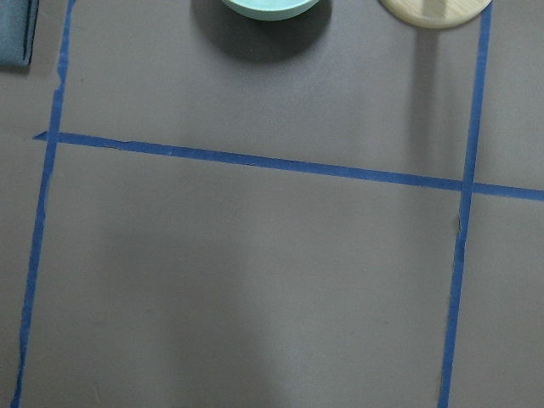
Query: Tell me the distance from the viewpoint to the spot at pixel column 267, row 166.
Result: 37.7 cm.
Query: How far away does the spot at pixel column 137, row 194 sit from the point where this was shot?
Result: Roughly 37.6 cm from the viewpoint.
Query: Depth reading at the spot at pixel column 419, row 170?
Result: About 37.9 cm.
Query: how far between the spot at pixel column 267, row 166 and the spot at pixel column 419, row 170
Result: Around 14.7 cm.
